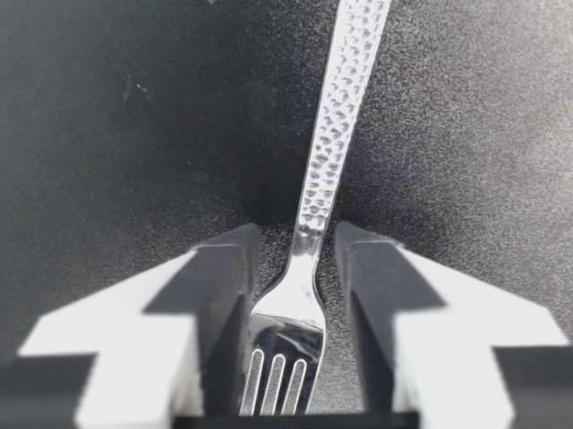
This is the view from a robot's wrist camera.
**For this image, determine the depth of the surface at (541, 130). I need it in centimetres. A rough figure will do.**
The surface at (541, 130) sits about 16 cm away.

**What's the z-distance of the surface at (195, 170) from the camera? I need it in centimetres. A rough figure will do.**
The surface at (195, 170) sits about 17 cm away.

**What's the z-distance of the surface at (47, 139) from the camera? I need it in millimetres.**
The camera is 168 mm from the surface at (47, 139).

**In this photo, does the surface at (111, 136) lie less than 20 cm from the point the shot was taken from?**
yes

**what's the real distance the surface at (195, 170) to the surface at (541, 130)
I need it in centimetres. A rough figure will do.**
Roughly 10 cm.

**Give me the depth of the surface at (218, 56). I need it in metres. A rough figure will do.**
0.16 m or so.

